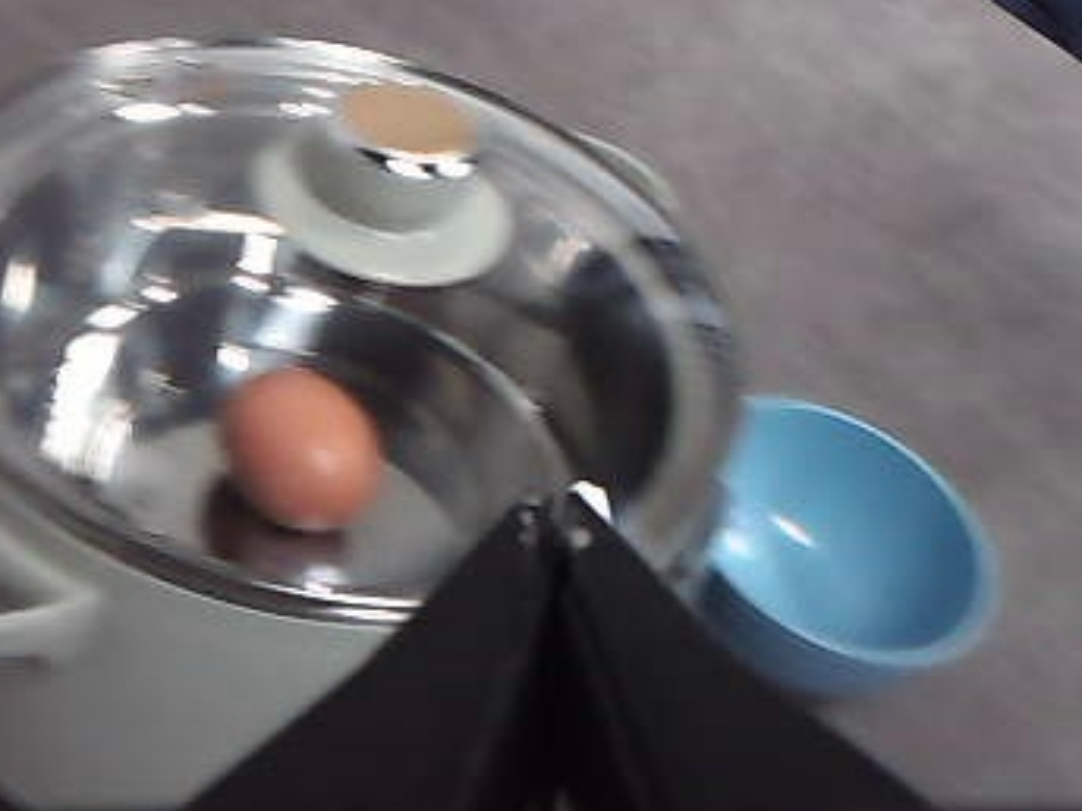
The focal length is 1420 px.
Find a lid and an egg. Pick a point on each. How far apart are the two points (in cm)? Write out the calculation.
Lid: pixel (184, 218), depth ≈ 46.3 cm
Egg: pixel (300, 444), depth ≈ 42.4 cm
Difference across the image ≈ 8.2 cm
Depth difference = 46.3 - 42.4 = 3.9 cm
Total distance = sqrt(difference across the image^2 + depth difference^2) = sqrt(8.2^2 + 3.9^2) = 9.1 cm
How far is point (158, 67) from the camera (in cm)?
45.2
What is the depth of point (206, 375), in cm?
48.7
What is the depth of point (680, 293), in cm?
45.3
